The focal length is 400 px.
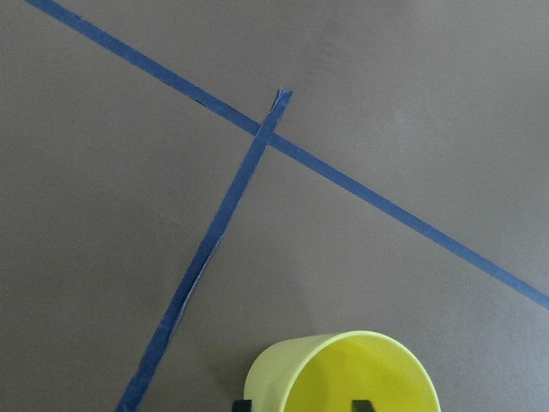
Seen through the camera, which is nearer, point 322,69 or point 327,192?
point 327,192

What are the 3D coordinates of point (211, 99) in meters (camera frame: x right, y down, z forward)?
(-0.041, -0.071, 0.258)

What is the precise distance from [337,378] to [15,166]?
0.211 metres

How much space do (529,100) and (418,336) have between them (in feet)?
0.812

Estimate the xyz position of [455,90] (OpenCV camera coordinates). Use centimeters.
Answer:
(15.2, -9.9, 33.5)

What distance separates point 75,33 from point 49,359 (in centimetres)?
18.4

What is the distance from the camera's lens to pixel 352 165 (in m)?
0.283

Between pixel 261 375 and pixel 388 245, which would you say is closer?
pixel 261 375

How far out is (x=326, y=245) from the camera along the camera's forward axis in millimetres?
262

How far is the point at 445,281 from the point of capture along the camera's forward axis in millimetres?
288

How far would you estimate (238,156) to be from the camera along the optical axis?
256 mm

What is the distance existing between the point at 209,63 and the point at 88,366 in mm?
194

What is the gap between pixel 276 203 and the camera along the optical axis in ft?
0.841

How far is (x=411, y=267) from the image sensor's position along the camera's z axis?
0.920ft

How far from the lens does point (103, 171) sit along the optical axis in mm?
226

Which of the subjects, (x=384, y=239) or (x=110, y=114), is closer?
(x=110, y=114)

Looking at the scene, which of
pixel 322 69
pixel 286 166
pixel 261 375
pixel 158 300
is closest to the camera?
pixel 261 375

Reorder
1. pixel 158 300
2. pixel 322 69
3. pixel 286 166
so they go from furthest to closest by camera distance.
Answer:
pixel 322 69, pixel 286 166, pixel 158 300

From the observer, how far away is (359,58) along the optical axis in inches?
12.11

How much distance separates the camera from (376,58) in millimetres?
313

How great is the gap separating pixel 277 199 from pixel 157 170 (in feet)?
0.250

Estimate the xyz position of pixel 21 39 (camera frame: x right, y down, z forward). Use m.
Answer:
(-0.145, -0.096, 0.227)

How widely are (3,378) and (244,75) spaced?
0.219m
